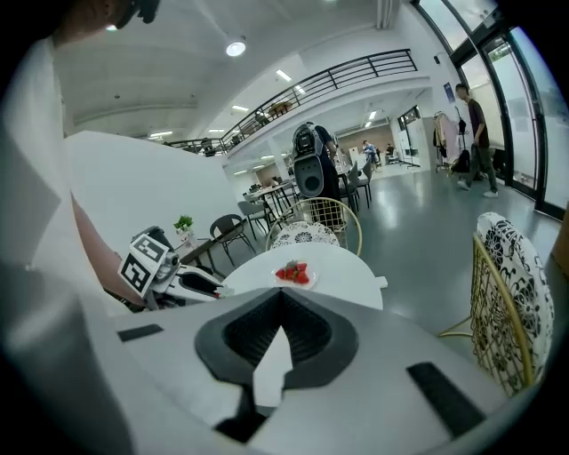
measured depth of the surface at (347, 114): 327 centimeters.
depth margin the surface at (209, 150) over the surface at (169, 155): 257 centimeters.
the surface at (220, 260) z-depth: 226 centimeters.
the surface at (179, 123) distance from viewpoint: 382 centimeters.
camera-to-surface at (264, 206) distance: 220 centimeters.
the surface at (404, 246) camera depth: 108 centimeters.
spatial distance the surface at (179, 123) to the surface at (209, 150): 174 centimeters.
